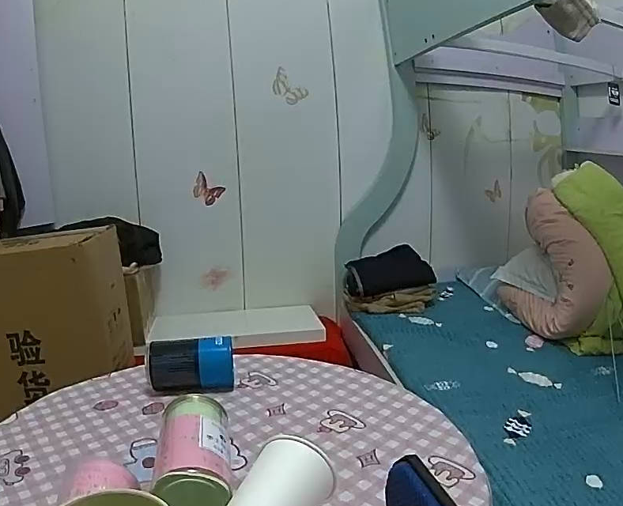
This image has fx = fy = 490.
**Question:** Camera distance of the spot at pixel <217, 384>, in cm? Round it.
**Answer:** 60 cm

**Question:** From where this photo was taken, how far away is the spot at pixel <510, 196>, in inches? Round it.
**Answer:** 82 in

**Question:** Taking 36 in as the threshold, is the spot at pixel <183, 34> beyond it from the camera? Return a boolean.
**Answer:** true

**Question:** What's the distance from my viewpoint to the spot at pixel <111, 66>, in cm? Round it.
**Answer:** 170 cm

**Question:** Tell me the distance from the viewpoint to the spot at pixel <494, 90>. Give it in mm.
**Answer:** 1982 mm

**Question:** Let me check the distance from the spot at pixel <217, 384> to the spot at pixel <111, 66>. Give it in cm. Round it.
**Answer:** 156 cm

